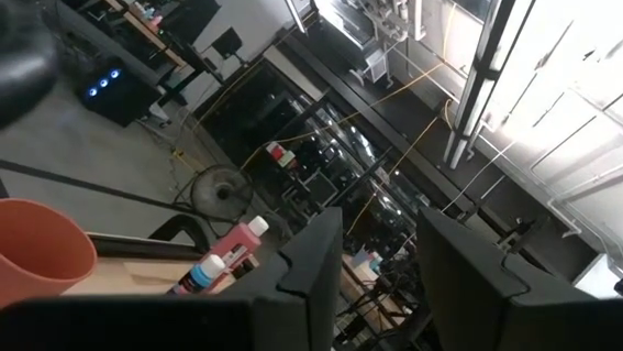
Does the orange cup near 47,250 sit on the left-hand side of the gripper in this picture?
yep
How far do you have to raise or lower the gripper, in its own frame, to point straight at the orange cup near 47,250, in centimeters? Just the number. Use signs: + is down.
10.5
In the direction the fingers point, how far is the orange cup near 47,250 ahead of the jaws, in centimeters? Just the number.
13.3
